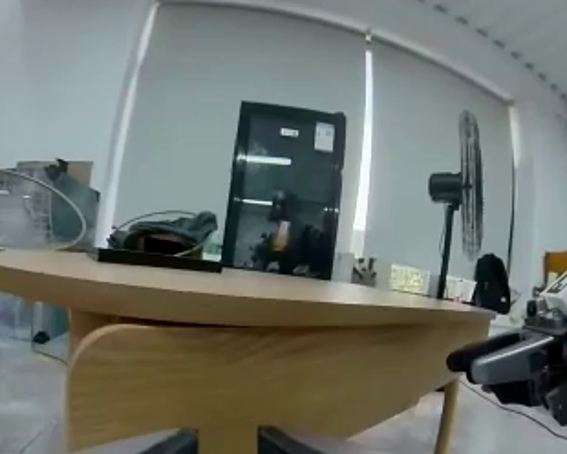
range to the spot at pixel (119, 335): 10.2 cm.
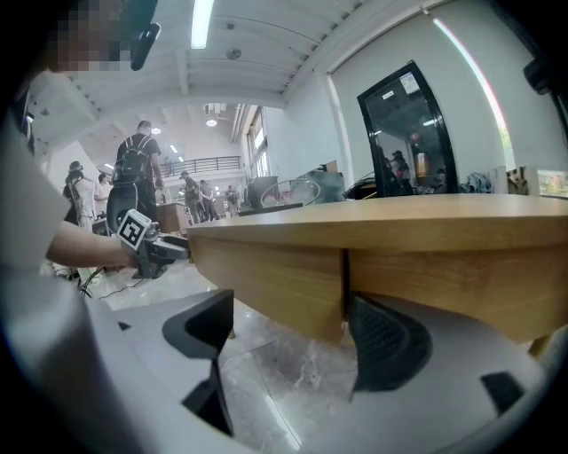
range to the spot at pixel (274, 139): 319.1 cm.
